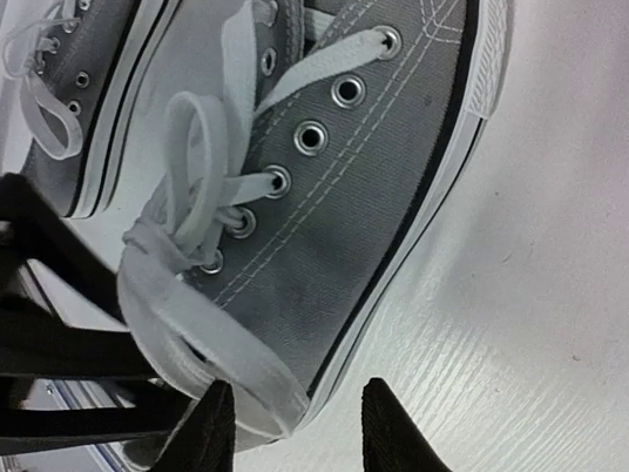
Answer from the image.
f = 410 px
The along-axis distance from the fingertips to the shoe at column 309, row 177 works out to 0.041 meters.
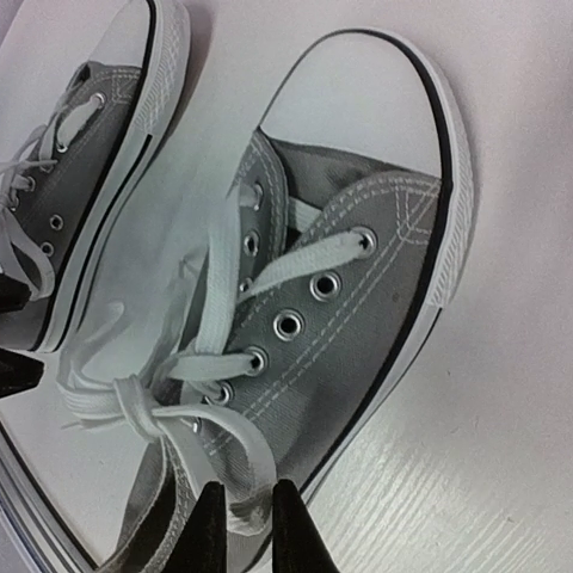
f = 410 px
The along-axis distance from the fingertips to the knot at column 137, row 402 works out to 0.034 meters.
